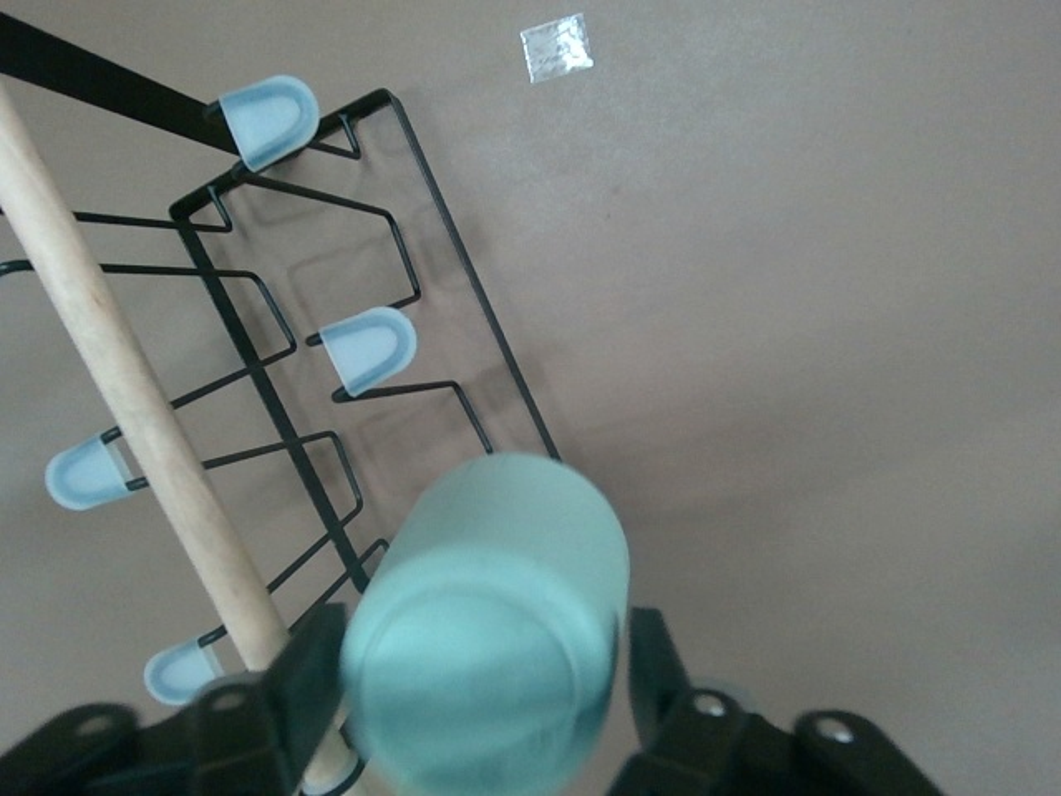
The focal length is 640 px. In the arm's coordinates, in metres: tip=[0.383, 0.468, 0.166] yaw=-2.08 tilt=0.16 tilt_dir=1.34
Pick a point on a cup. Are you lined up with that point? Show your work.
Cup: at (489, 640)
Going straight down, the gripper lands at: (492, 634)
Error right in the picture ≈ 0.006 m
Error up in the picture ≈ 0.015 m
Picture right, in the arm's axes = (cos(yaw), sin(yaw)) = (cos(-2.08), sin(-2.08)) = (-0.487, -0.873)
Picture up, in the arm's axes = (-sin(yaw), cos(yaw)) = (0.873, -0.487)
Move = error right · picture right + error up · picture up = 0.006 · (-0.487, -0.873) + 0.015 · (0.873, -0.487) = (0.010, -0.013) m
Goal = tip + move = (0.383, 0.468) + (0.010, -0.013) = (0.393, 0.455) m
Length of the move = √(0.010² + (-0.013)²) = 0.016 m
Lined up (within 0.02 m)? 0.016 < 0.02, so yes
